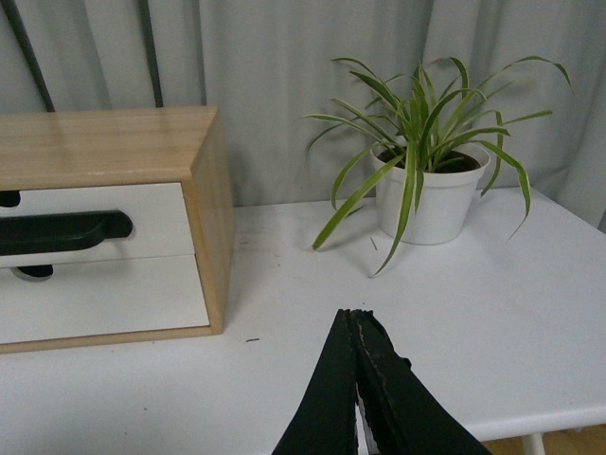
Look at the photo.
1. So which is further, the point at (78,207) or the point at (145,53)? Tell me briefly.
the point at (145,53)
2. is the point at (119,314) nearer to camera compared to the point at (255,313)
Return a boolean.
True
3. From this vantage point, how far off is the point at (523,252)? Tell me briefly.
It's 583 millimetres away.
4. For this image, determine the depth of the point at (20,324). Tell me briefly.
Its depth is about 409 millimetres.
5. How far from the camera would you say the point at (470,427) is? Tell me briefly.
347 millimetres or so.
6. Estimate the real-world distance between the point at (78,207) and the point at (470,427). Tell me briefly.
Around 414 millimetres, point to point.
